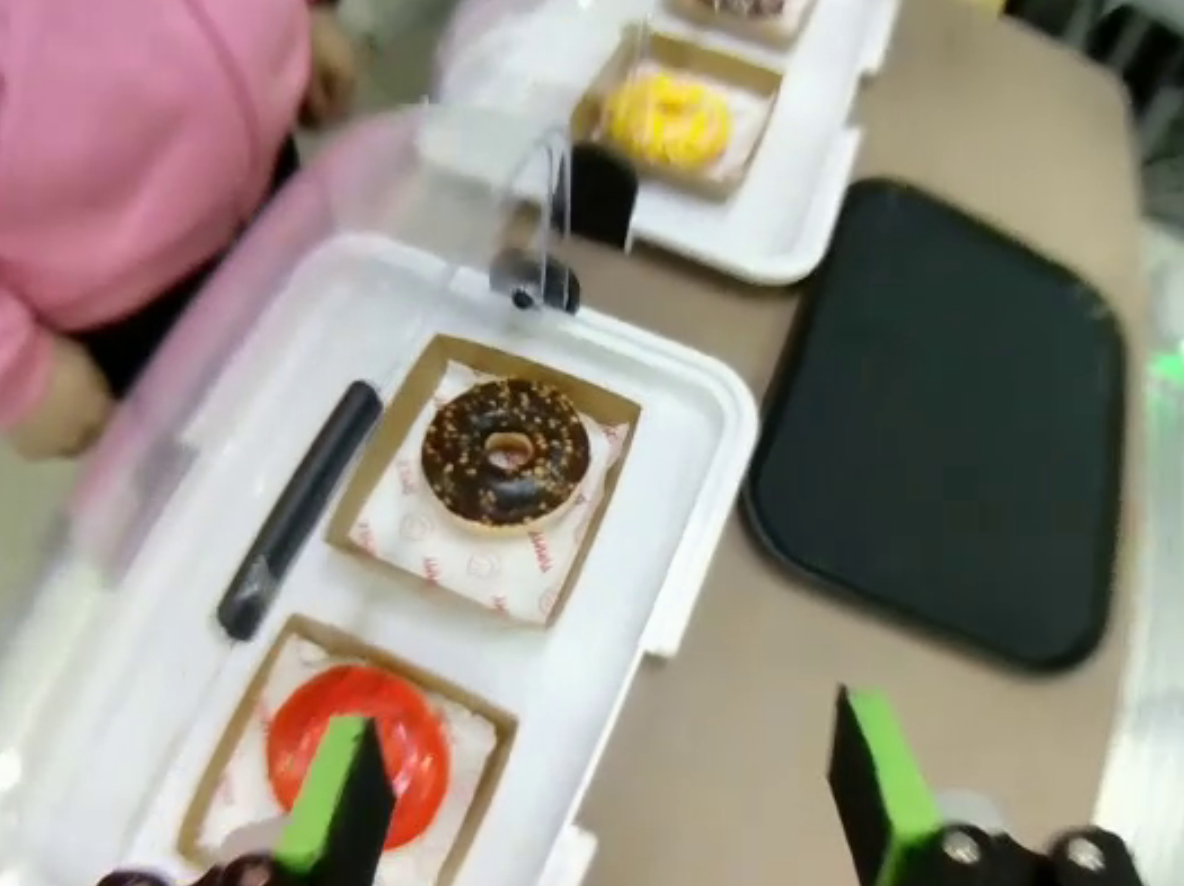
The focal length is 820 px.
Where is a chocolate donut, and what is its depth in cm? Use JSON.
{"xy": [508, 447], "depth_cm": 45.4}
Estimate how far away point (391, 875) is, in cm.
37.5
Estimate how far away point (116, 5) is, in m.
0.363
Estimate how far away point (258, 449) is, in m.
0.254
